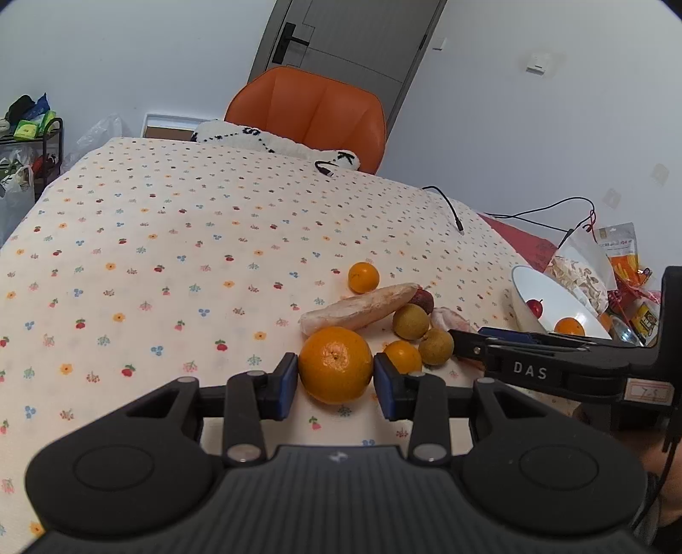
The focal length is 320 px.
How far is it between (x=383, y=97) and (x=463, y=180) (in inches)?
30.32

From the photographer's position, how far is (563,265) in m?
0.457

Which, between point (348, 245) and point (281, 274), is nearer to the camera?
point (281, 274)

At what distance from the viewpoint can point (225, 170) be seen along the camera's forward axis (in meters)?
0.366

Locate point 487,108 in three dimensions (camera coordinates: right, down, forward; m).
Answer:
(0.643, -0.763, 1.103)

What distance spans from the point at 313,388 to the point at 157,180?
0.290 m

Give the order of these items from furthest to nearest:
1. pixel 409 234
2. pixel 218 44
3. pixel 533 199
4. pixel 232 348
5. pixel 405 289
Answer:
pixel 218 44
pixel 533 199
pixel 409 234
pixel 405 289
pixel 232 348

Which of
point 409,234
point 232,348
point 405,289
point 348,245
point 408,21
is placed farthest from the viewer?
point 408,21

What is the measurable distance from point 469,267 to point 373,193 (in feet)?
0.638

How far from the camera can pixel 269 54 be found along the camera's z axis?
124.4cm

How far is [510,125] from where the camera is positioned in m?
1.010

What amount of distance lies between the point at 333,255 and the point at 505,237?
0.495m

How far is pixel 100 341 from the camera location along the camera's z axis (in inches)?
5.37

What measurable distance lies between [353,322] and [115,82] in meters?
1.730

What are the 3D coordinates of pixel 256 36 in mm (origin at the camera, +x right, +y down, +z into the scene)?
(-402, -1221, 1165)

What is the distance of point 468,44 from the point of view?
1.145m

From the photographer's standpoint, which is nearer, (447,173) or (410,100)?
(447,173)

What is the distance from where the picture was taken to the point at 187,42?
3.486ft

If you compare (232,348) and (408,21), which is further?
(408,21)

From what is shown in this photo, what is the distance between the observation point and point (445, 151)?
1.345 meters

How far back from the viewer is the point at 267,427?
0.141 m

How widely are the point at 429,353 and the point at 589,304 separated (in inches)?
15.88

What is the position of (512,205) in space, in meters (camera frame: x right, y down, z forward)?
(0.650, -0.298, 1.034)
